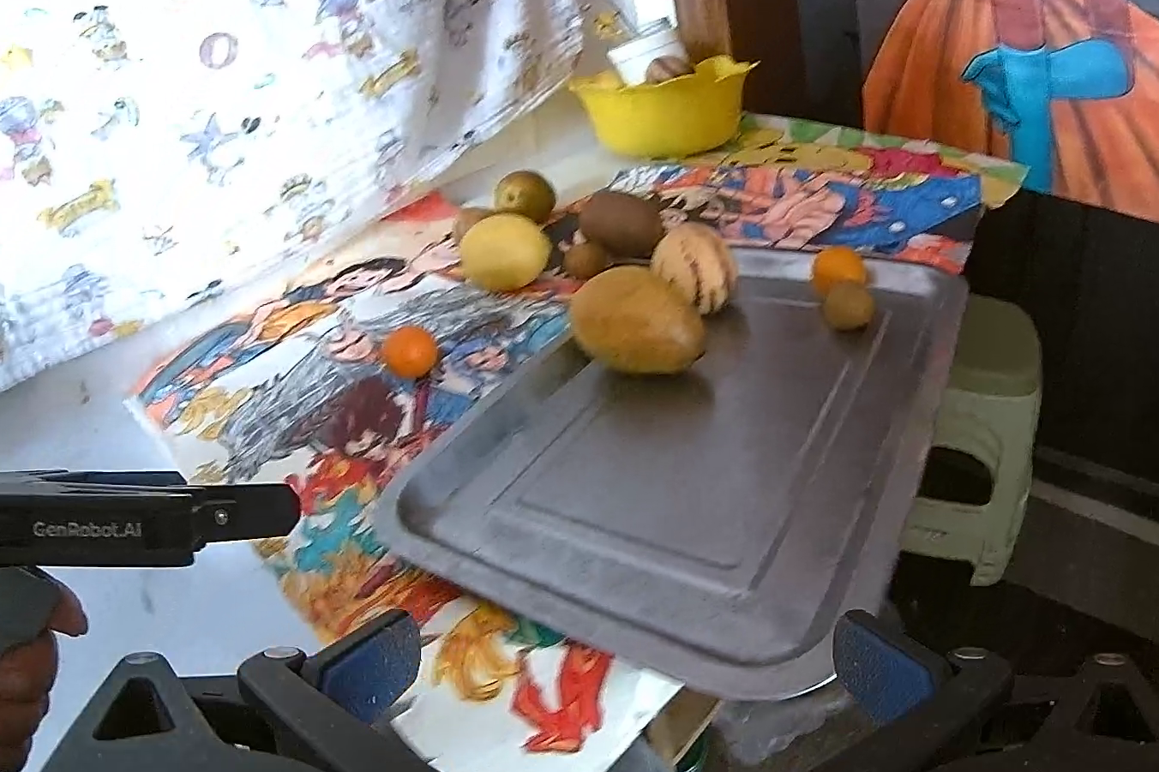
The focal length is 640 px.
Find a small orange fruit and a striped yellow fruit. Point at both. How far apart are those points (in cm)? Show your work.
Small orange fruit: pixel (406, 351), depth ≈ 34.9 cm
Striped yellow fruit: pixel (693, 259), depth ≈ 34.3 cm
Offset across the image ≈ 17.0 cm
Depth offset = 34.9 − 34.3 = 0.6 cm
Straight-line distance = √(offset across the image² + depth offset²) = √(17.0² + 0.6²) = 17.0 cm
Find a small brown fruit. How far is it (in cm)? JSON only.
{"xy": [849, 305], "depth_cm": 31.5}
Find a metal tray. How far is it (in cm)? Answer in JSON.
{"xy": [697, 526], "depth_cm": 23.9}
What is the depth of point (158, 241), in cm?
38.6
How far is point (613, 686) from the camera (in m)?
0.19
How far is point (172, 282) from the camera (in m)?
0.41
